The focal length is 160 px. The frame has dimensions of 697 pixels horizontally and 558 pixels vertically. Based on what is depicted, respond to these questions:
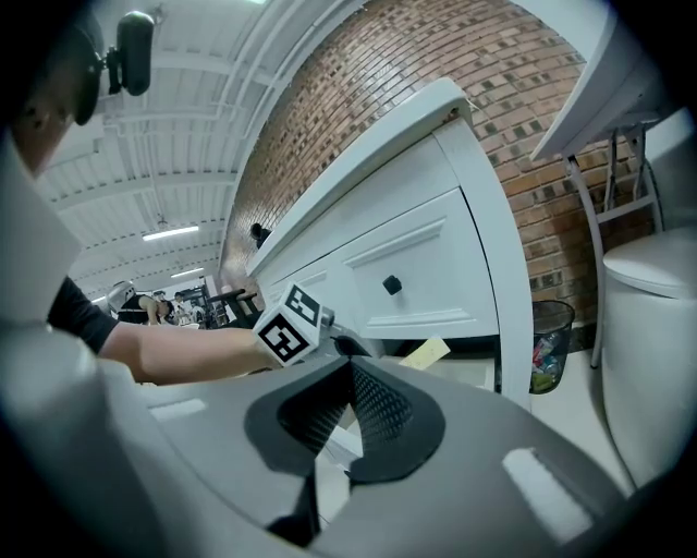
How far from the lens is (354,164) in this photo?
0.788 ft

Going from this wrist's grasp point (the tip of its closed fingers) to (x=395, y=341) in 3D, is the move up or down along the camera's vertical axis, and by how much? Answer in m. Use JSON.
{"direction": "down", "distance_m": 0.136}

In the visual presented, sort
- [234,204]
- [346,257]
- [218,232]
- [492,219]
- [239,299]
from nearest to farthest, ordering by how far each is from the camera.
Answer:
[492,219]
[346,257]
[239,299]
[234,204]
[218,232]

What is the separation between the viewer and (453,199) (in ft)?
0.628

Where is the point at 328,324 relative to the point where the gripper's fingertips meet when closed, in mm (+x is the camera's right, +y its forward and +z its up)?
(-25, 130, -17)

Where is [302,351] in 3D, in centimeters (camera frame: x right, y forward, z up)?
(-5.5, 17.5, -8.5)

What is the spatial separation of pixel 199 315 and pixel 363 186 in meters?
4.519

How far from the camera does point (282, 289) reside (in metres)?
0.627

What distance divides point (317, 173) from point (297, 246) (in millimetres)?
768

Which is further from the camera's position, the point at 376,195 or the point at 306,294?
the point at 376,195

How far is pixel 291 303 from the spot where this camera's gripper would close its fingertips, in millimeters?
106

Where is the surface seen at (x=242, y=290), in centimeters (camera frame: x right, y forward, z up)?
(-66.1, 90.4, -8.3)

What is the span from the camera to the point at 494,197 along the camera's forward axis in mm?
154

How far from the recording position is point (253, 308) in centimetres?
134.8

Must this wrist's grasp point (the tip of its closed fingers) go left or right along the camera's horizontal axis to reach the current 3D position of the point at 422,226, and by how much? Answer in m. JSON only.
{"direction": "right", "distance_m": 0.116}

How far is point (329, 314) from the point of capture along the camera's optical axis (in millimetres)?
240

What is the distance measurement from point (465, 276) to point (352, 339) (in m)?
0.200

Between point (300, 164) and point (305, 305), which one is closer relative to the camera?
point (305, 305)

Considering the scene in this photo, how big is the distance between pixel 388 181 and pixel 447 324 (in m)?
0.254

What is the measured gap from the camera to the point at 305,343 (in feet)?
0.567

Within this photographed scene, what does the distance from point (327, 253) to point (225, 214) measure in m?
4.103

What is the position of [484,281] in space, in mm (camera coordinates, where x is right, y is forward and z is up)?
(186, 191, -7)

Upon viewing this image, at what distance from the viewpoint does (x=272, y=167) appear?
1320 mm

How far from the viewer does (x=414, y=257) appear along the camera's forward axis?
256 mm

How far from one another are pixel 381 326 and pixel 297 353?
203 millimetres

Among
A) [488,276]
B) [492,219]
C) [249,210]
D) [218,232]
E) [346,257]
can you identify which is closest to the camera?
[492,219]

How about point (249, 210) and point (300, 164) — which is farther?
point (249, 210)
